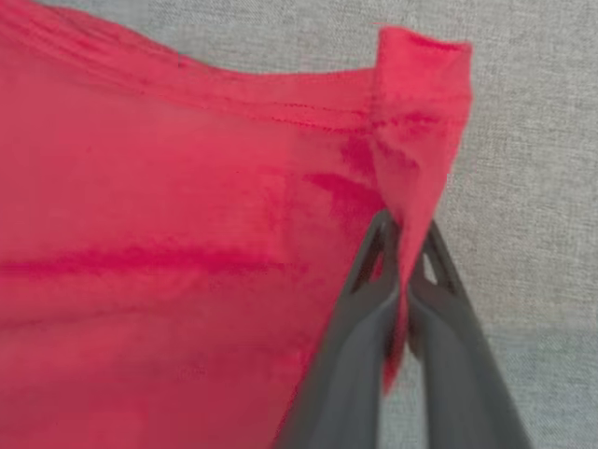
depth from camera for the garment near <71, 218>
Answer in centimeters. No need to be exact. ~17cm
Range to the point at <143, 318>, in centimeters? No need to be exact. ~17cm
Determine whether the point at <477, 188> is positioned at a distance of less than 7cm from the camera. no
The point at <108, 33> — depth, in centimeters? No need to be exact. ~17cm
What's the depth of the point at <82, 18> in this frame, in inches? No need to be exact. ~7in
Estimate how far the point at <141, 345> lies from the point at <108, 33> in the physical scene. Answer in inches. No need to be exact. ~4in
